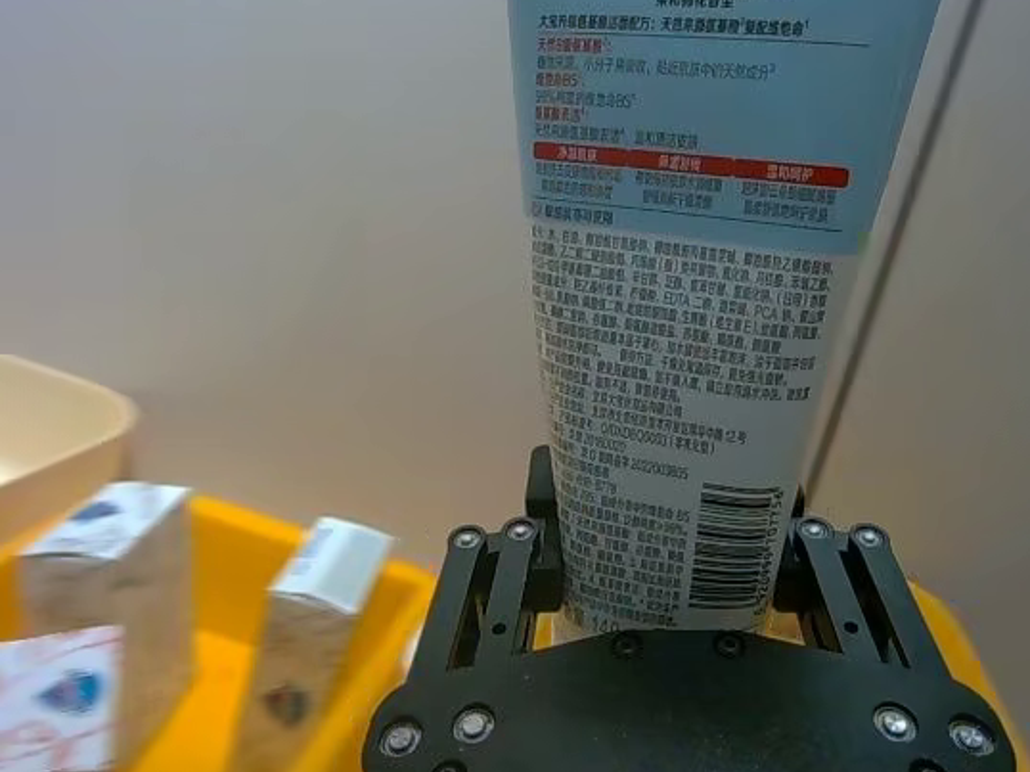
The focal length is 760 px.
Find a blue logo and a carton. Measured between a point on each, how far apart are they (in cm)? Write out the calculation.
Blue logo: pixel (73, 696), depth ≈ 22.4 cm
Carton: pixel (320, 590), depth ≈ 30.0 cm
Gap across the image ≈ 4.4 cm
Depth gap = 30.0 − 22.4 = 7.6 cm
Distance = √(gap across the image² + depth gap²) = √(4.4² + 7.6²) = 8.8 cm
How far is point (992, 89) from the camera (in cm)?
36.7
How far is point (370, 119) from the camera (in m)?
0.41
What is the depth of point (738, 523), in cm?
13.5
